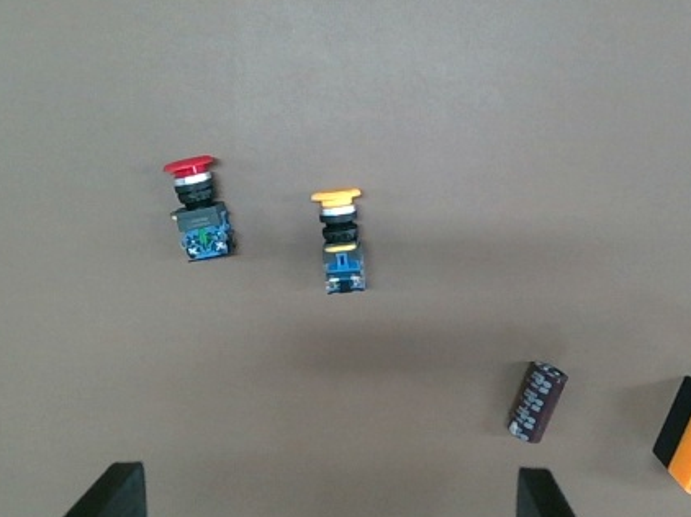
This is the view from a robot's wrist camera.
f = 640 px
> How much more must the gripper move forward for its fingers to be level with the red-capped button at <194, 210>?
about 334mm
> How far would the fingers have to move in a straight line to touch the yellow-capped button at <338, 241>?
about 335mm
> whats the distance to the small dark cylinder from the gripper fingers
about 383mm
